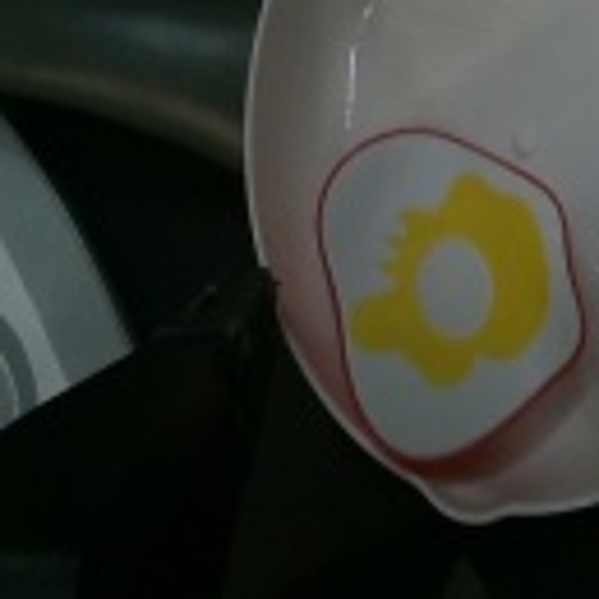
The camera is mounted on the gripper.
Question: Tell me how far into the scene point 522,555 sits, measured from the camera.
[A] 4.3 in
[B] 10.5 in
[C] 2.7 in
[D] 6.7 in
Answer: D

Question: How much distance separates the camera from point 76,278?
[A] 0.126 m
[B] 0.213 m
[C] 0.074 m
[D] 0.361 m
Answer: B

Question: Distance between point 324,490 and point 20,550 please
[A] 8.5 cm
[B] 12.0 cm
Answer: B

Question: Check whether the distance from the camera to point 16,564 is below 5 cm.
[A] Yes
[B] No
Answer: B

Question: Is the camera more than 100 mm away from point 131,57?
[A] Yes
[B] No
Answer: A

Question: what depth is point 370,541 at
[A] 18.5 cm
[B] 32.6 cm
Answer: A

